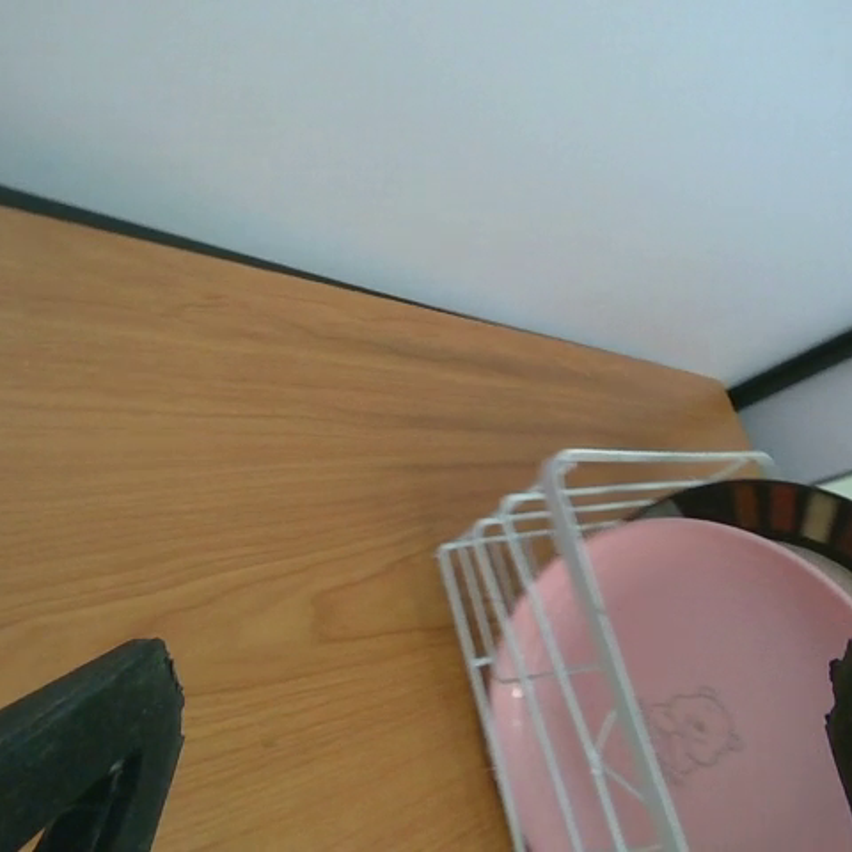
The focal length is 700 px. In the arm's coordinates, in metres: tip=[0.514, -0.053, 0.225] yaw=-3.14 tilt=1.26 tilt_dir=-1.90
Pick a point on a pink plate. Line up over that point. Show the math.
Pink plate: at (732, 629)
Spot straight below the gripper: (7, 850)
Error right in the image ≈ 0.223 m
Error up in the image ≈ 0.097 m
Image right, in the arm's axes = (cos(yaw), sin(yaw)) = (cos(-3.14), sin(-3.14)) = (-1.000, -0.002)
Image up, in the arm's axes = (-sin(yaw), cos(yaw)) = (0.002, -1.000)
Move = error right × image right + error up × image up = 0.223 × (-1.000, -0.002) + 0.097 × (0.002, -1.000) = (-0.223, -0.097) m
Goal = tip + move = (0.514, -0.053) + (-0.223, -0.097) = (0.291, -0.150) m
Length of the move = √((-0.223)² + (-0.097)²) = 0.243 m
Lined up to begin with (within 0.02 m)? 0.243 ≥ 0.02, so no
